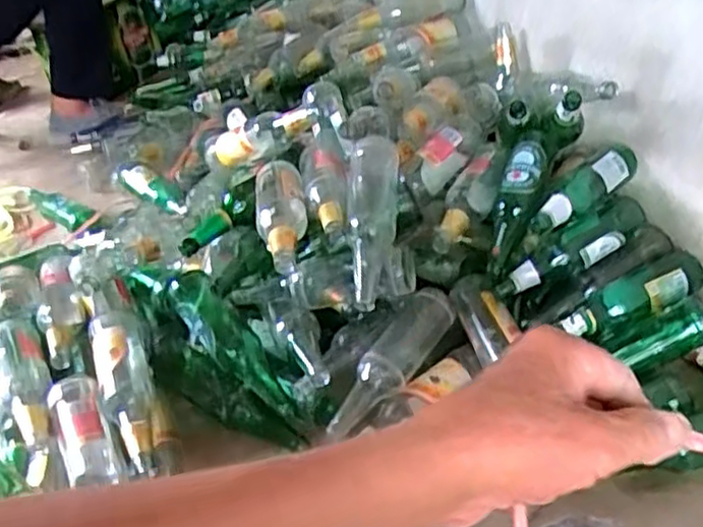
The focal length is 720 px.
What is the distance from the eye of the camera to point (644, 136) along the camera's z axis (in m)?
1.15

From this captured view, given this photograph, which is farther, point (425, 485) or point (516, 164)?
point (516, 164)

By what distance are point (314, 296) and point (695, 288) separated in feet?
1.88

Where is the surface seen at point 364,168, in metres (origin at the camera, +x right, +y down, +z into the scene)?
(0.020, -0.144, 1.082)

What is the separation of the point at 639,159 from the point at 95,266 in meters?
0.90

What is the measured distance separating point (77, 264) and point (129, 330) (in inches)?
7.31

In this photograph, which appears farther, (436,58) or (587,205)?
(436,58)

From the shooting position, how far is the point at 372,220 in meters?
1.03

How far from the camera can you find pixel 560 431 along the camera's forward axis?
29.4cm

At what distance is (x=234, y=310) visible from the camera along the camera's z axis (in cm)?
111.1

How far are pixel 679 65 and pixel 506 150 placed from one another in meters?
0.30

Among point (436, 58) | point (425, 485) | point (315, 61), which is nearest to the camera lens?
point (425, 485)

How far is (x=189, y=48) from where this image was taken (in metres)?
2.46

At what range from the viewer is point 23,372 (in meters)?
1.09

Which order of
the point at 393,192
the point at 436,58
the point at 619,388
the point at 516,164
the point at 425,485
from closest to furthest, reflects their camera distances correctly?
the point at 425,485 < the point at 619,388 < the point at 393,192 < the point at 516,164 < the point at 436,58

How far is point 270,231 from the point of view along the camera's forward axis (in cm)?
99.0

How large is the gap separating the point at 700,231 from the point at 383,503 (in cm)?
99.5

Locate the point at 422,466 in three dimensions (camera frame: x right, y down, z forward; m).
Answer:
(0.028, 0.079, 0.279)

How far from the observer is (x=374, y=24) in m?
1.53

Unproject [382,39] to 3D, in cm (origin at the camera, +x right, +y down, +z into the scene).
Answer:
(6.6, -48.2, 153.7)

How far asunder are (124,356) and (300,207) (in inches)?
12.79

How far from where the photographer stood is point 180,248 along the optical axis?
111.4 centimetres

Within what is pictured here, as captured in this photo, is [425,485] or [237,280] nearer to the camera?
[425,485]
